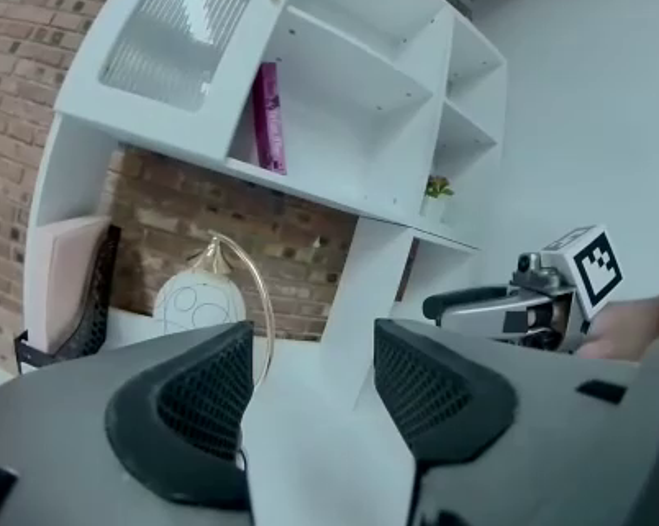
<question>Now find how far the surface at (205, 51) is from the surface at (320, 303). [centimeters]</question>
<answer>about 78.2 centimetres</answer>
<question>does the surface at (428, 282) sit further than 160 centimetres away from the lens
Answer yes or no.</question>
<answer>no</answer>
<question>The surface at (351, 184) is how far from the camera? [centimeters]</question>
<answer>about 71.0 centimetres</answer>
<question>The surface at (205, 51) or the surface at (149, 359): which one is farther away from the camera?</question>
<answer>the surface at (205, 51)</answer>
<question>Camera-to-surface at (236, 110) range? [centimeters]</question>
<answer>about 31.5 centimetres</answer>
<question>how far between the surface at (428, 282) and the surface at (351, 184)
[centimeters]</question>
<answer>about 41.7 centimetres</answer>
